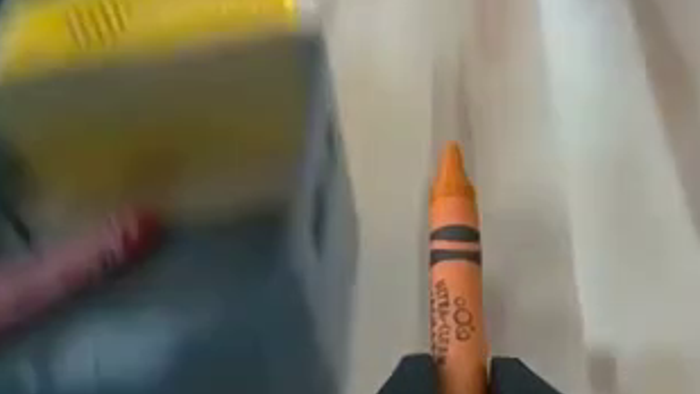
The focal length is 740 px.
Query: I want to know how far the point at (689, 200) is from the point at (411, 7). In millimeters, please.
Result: 210 mm.
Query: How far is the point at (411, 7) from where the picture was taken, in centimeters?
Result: 42.6 cm.
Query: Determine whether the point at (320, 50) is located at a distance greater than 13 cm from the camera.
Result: Yes.
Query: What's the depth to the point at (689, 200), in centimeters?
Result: 27.2 cm.
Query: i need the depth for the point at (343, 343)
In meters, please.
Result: 0.254 m.
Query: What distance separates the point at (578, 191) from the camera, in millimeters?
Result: 289 mm.
